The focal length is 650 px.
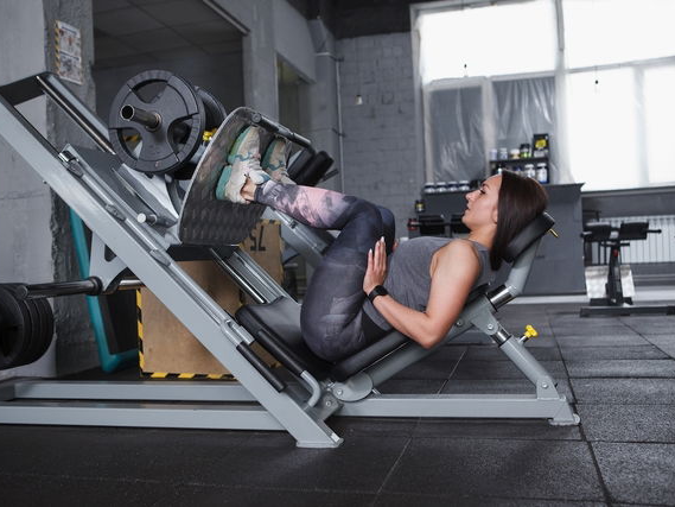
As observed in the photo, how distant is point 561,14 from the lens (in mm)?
8663

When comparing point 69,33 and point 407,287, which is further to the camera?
point 69,33

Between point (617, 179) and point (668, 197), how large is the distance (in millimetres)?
647

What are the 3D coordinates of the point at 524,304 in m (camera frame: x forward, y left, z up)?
(6.61, -1.90, -0.52)

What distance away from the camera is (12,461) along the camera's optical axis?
188 centimetres

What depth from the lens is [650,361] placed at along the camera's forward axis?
3.17 m

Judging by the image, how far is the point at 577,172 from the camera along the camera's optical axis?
8.55 metres

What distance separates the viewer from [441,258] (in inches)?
75.8

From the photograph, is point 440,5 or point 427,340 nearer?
point 427,340

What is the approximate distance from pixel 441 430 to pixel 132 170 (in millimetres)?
1454

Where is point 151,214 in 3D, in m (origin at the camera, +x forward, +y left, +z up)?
(2.18, 0.63, 0.13)

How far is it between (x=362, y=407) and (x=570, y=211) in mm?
5683

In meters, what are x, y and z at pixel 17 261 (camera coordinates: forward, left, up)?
(3.25, 1.62, -0.04)

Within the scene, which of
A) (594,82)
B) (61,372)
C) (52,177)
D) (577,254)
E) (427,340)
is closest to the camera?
(427,340)

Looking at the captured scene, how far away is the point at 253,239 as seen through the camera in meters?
3.38

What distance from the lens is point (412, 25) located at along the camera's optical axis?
889cm

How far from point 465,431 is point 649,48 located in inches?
315

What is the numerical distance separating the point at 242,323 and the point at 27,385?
120 centimetres

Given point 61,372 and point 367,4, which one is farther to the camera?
point 367,4

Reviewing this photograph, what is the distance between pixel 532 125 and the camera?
8609 millimetres

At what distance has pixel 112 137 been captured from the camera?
7.11 ft

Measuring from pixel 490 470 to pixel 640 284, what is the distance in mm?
7410

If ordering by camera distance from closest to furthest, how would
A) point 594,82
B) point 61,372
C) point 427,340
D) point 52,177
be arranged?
point 427,340, point 52,177, point 61,372, point 594,82
